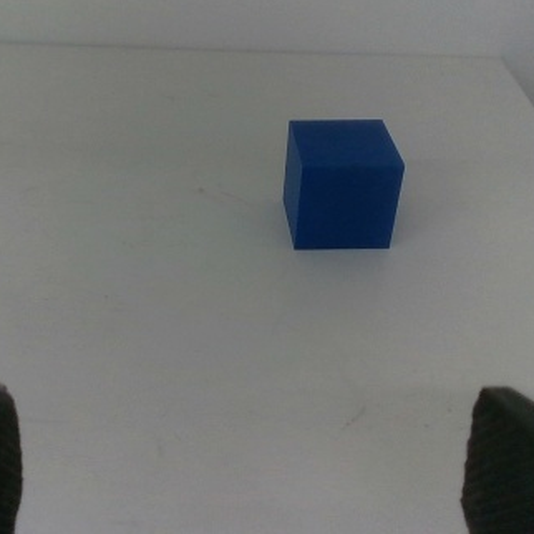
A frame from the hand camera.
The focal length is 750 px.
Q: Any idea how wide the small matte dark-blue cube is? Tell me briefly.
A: In reality, the small matte dark-blue cube is 61 mm wide.
